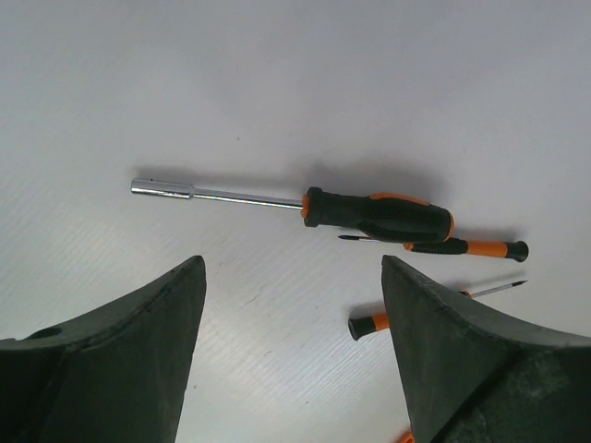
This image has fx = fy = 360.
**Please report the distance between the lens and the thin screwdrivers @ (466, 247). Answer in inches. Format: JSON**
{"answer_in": 10.0}

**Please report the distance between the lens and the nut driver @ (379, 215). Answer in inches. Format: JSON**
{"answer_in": 8.5}

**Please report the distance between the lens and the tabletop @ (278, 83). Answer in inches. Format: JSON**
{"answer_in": 8.2}

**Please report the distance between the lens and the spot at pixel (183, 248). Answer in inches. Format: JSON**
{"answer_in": 9.0}

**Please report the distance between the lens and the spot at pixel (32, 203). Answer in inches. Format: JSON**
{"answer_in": 8.1}

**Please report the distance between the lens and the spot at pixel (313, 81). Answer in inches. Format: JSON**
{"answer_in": 8.4}

